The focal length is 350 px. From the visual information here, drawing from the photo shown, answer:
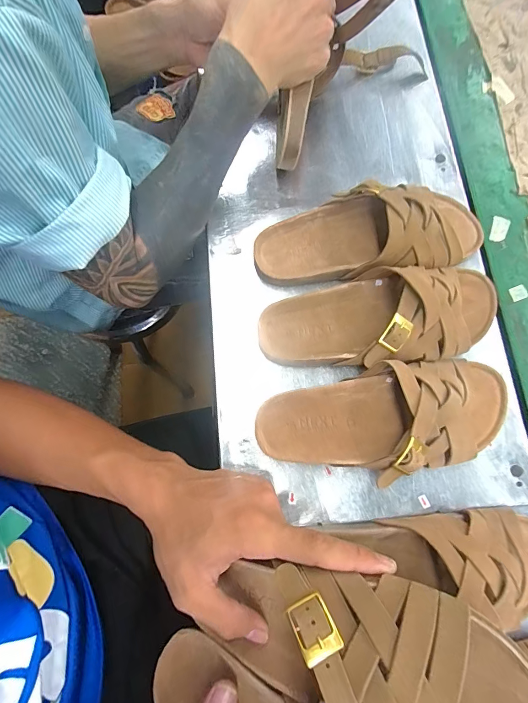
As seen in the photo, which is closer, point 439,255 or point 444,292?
point 444,292

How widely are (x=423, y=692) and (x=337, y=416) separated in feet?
0.636

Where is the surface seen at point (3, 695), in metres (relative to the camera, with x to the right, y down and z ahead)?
(-0.198, 0.261, 0.268)

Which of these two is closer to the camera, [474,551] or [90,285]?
[474,551]

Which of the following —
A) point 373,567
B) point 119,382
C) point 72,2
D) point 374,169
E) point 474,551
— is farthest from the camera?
point 119,382

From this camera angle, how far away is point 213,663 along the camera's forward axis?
0.272 metres

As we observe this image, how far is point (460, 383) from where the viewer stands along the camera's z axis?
1.053 ft

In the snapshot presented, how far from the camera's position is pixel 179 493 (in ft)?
0.916

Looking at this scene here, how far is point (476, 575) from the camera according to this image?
269mm

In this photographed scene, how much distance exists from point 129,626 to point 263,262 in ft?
1.349

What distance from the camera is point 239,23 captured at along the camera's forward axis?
30.2 centimetres

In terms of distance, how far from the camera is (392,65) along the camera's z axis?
455 millimetres

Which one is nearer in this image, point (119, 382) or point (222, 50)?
point (222, 50)

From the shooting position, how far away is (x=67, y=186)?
259 mm

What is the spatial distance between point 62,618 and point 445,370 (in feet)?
1.344

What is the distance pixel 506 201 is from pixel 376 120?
18.2 centimetres

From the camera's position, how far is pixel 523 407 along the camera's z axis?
0.357 m

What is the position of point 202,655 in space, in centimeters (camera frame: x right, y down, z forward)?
(-4.8, 23.7, 27.5)

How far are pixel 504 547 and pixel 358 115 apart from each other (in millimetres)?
483

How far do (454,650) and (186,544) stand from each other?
17.0 centimetres

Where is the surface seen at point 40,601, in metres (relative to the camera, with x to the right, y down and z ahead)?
(-0.196, 0.221, 0.311)

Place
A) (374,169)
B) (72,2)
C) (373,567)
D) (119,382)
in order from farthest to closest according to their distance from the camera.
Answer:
1. (119,382)
2. (374,169)
3. (72,2)
4. (373,567)

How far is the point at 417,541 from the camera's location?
309 millimetres
